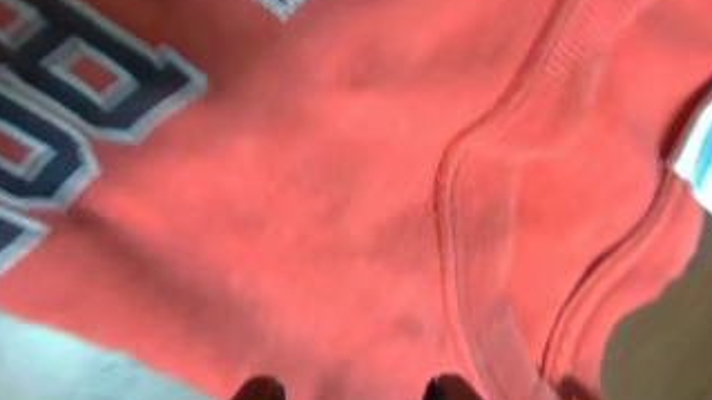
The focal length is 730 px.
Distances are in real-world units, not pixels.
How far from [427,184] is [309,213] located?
0.106 feet

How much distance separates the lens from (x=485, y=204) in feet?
0.63

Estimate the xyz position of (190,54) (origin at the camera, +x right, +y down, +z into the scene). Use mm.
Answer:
(-32, -28, 138)

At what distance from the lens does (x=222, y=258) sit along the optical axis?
162mm

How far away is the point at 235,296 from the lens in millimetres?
167

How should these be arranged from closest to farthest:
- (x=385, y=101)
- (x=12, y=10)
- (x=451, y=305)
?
(x=12, y=10) → (x=385, y=101) → (x=451, y=305)

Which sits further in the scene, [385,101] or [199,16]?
[385,101]

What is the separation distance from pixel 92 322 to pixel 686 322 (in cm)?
20.2

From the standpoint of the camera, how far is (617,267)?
227 mm

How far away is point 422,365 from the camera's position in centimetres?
20.3

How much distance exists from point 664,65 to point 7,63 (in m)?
0.17

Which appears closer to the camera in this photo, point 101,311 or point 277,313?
point 101,311

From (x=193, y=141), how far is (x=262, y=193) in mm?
22

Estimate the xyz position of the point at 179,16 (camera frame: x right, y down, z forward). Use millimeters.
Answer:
(-33, -35, 135)

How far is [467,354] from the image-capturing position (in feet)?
0.69

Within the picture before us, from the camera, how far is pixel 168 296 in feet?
0.52

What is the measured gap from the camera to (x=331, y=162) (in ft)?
0.54

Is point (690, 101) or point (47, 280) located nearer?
point (47, 280)

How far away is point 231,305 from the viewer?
167 millimetres

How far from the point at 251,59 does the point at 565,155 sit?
9.7 centimetres

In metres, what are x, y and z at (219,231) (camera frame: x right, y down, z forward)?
(-0.030, 0.007, 0.159)

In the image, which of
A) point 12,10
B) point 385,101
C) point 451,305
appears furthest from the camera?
point 451,305

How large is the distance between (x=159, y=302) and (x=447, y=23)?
89 mm
